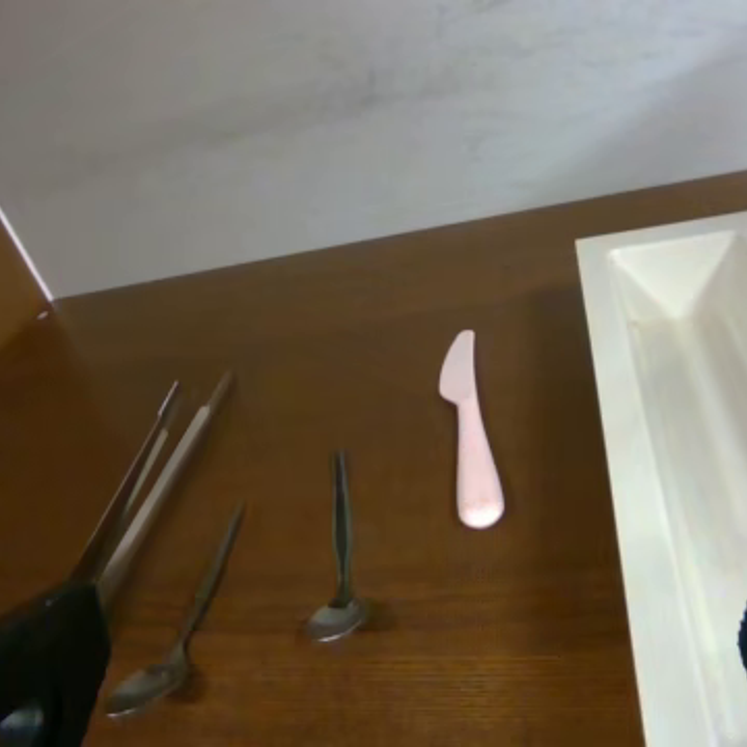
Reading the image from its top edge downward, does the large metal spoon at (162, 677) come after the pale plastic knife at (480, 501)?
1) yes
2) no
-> 1
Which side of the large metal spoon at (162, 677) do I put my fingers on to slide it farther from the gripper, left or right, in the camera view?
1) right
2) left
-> 1
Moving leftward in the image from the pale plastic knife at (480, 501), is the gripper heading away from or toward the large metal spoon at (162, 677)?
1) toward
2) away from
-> 1
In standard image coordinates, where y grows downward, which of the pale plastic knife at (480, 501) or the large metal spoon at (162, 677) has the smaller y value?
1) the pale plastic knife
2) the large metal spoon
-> 1
